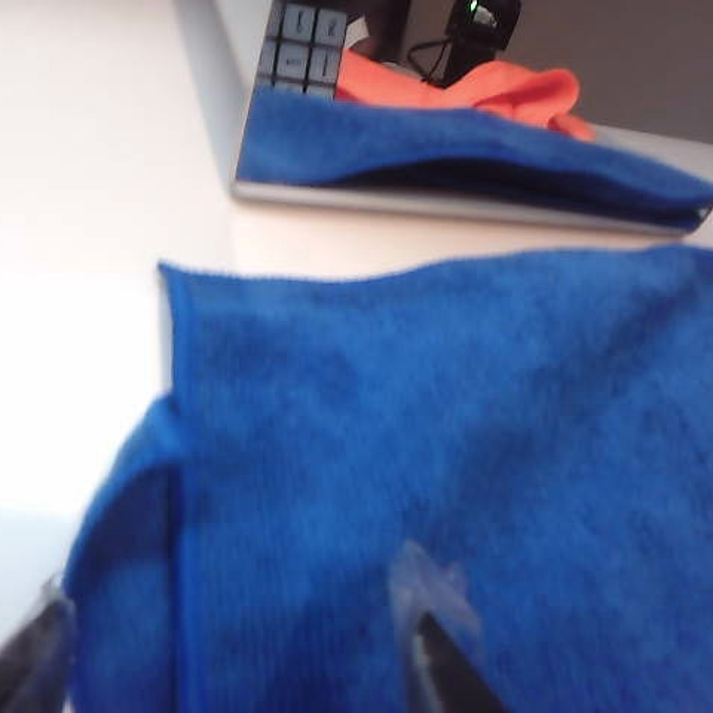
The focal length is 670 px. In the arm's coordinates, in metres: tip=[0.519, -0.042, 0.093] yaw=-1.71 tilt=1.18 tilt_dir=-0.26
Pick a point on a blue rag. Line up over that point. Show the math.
Blue rag: at (302, 140)
Where the gripper would land: (193, 679)
Offset right in the picture ≈ 0.013 m
Offset up in the picture ≈ 0.144 m
Picture right, in the arm's axes = (cos(yaw), sin(yaw)) = (cos(-1.71), sin(-1.71)) = (-0.139, -0.990)
Picture up, in the arm's axes = (-sin(yaw), cos(yaw)) = (0.990, -0.139)
Move = offset right · picture right + offset up · picture up = 0.013 · (-0.139, -0.990) + 0.144 · (0.990, -0.139) = (0.141, -0.033) m
Goal = tip + move = (0.519, -0.042) + (0.141, -0.033) = (0.660, -0.075) m
Distance to move = √(0.141² + (-0.033)²) = 0.145 m
Lined up already (within 0.02 m)? 0.145 ≥ 0.02, so no
